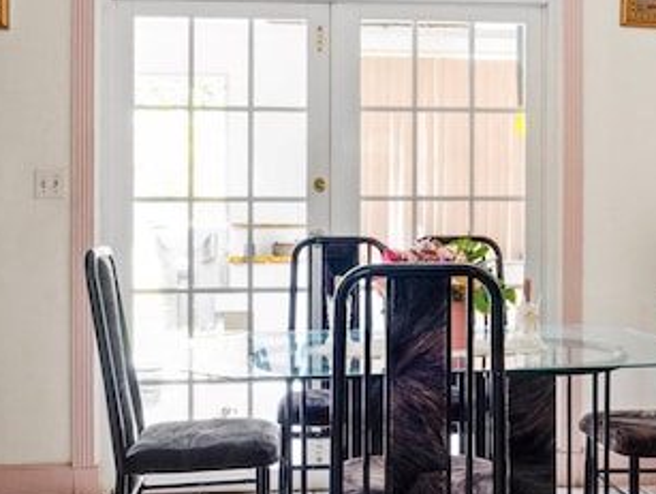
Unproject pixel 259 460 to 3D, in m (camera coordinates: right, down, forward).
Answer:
(-0.18, 0.58, 2.81)

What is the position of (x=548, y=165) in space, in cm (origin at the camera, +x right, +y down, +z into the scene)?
(92, -34, 418)

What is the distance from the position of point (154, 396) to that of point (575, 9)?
237cm

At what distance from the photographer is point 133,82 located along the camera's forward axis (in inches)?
163

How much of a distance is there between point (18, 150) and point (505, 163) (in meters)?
1.95

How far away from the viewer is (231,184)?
4.18 m

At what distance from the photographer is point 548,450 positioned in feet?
9.19

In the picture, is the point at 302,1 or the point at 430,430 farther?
the point at 302,1

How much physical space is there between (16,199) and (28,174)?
0.36 feet

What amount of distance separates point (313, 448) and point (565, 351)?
1688 millimetres

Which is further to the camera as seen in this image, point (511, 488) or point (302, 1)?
point (302, 1)

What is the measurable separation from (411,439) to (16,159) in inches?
91.2

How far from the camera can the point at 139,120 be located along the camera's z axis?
4.16 m

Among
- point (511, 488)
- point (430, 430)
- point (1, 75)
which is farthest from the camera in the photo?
point (1, 75)

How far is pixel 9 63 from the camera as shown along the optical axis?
4002mm

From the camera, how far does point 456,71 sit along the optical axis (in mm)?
4204

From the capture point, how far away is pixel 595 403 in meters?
2.96

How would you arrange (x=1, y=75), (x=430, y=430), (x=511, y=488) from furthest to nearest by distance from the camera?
(x=1, y=75) → (x=511, y=488) → (x=430, y=430)

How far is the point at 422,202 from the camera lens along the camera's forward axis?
13.8 ft

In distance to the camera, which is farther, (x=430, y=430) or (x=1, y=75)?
(x=1, y=75)

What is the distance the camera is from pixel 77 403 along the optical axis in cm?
407

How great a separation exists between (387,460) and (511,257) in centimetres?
212

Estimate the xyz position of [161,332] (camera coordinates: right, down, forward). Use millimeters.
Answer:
(-672, 346, 4195)
